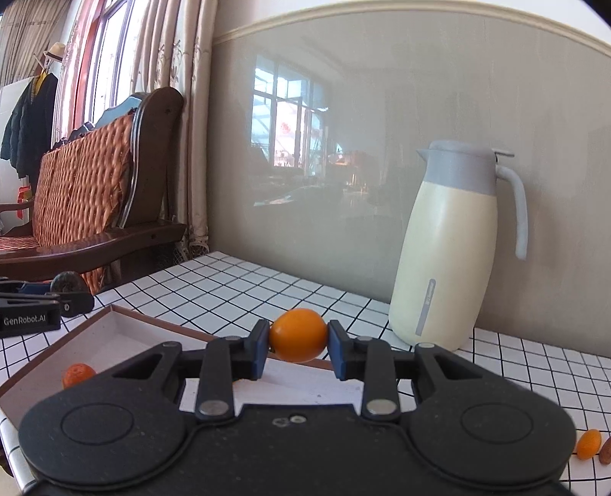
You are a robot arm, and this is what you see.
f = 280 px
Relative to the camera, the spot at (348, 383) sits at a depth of 10 inches.
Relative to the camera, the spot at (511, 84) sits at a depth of 11 inches.
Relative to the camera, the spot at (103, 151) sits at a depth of 24 inches.
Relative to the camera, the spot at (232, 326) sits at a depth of 15 inches.
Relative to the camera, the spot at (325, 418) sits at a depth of 2 inches.
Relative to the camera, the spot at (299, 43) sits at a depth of 18 inches.
